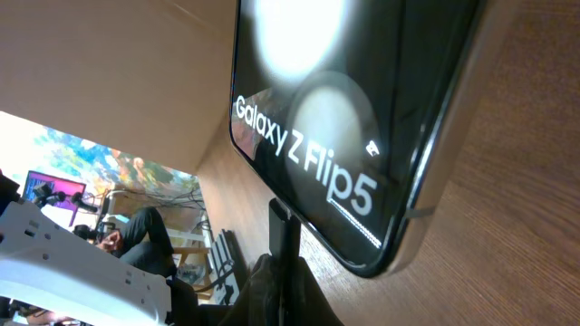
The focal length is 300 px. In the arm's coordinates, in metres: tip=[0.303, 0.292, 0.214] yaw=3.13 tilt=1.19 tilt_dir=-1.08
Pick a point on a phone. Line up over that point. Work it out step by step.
Phone: at (345, 117)
Where the gripper would land: (516, 305)
Offset right in the image ≈ 0.053 m, after correcting for the viewing angle (in raw pixels, the point is left of the landing spot)
Offset up in the image ≈ 0.015 m
Image right, in the arm's axes = (cos(yaw), sin(yaw)) = (cos(3.13), sin(3.13)) = (-1.000, 0.012)
Image up, in the arm's axes = (-sin(yaw), cos(yaw)) = (-0.012, -1.000)
Move = offset right × image right + offset up × image up = 0.053 × (-1.000, 0.012) + 0.015 × (-0.012, -1.000) = (-0.053, -0.014) m
Goal = tip + move = (0.303, 0.292) + (-0.053, -0.014) = (0.250, 0.278) m
Length of the move = √((-0.053)² + (-0.014)²) = 0.055 m
Lined up before the move (within 0.02 m)? 0.055 ≥ 0.02, so no
